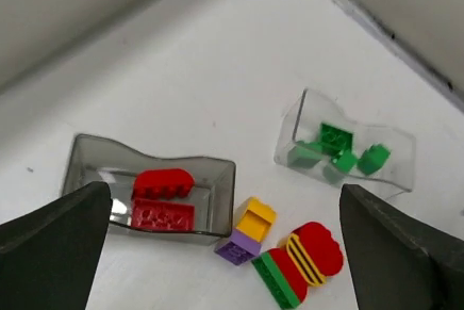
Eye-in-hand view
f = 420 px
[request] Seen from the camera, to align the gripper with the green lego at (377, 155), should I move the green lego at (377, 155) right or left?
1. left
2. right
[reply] 1
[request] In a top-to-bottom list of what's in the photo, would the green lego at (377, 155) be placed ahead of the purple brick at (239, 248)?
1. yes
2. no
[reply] 1
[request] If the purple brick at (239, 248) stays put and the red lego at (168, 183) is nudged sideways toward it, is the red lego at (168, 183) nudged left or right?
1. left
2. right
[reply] 2
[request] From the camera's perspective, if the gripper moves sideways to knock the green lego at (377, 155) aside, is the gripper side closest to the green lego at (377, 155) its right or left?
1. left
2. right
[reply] 2
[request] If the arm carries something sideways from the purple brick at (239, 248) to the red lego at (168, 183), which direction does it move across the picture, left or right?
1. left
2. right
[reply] 1
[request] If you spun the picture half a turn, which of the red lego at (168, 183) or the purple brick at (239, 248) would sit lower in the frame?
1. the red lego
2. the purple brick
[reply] 1
